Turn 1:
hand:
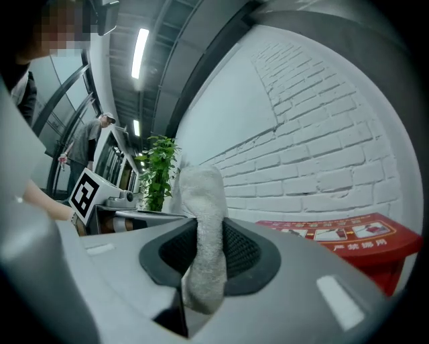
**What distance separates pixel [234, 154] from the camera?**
It's roughly 0.63 m from the lens.

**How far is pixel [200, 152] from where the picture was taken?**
Its depth is about 1.10 m.

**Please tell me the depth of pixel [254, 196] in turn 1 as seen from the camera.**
Its depth is about 0.45 m.

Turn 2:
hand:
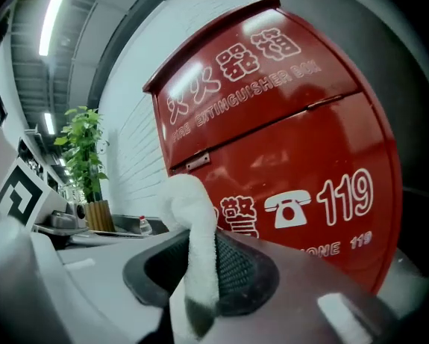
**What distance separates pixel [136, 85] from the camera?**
That's 0.70 m.

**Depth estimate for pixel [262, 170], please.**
The depth is 0.12 m.

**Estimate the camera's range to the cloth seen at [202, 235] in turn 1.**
0.08 m or so.

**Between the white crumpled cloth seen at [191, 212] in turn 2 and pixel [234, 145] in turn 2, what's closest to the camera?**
The white crumpled cloth seen at [191, 212] in turn 2 is closest.

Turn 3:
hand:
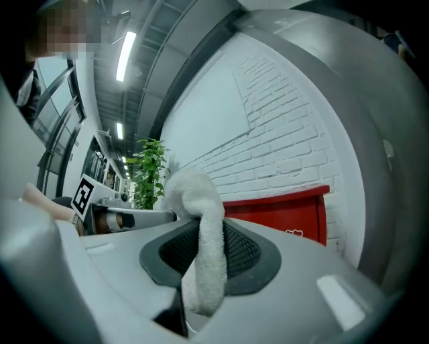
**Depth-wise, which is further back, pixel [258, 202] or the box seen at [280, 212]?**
Probably pixel [258, 202].

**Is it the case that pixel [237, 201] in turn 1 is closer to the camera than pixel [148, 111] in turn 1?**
yes

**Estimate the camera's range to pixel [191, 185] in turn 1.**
Its depth is about 0.11 m.

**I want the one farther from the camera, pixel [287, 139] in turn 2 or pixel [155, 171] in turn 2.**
I think pixel [155, 171] in turn 2.

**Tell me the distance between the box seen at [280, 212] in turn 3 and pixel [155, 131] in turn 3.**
They're about 4.21 m apart.

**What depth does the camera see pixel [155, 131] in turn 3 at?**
About 3.38 m from the camera.

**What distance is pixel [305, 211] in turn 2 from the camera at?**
I'd estimate 0.10 m.

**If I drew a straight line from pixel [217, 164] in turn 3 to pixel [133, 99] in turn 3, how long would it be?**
Approximately 3.40 m.

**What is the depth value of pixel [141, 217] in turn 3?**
Roughly 0.11 m.

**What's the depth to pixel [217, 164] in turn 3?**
Roughly 0.80 m from the viewpoint.

